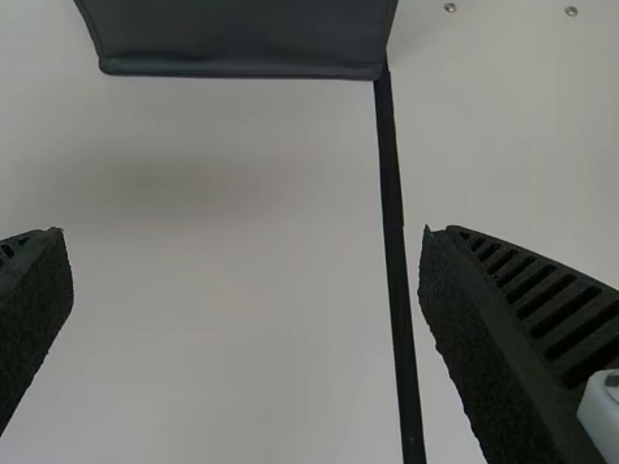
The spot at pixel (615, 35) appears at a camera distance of 0.580 m.
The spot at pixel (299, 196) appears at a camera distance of 0.480 m.
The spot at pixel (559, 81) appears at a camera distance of 0.550 m.
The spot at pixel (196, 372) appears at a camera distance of 0.415 m.
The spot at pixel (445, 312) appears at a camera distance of 0.105 m.
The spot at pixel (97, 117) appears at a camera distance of 0.499 m.
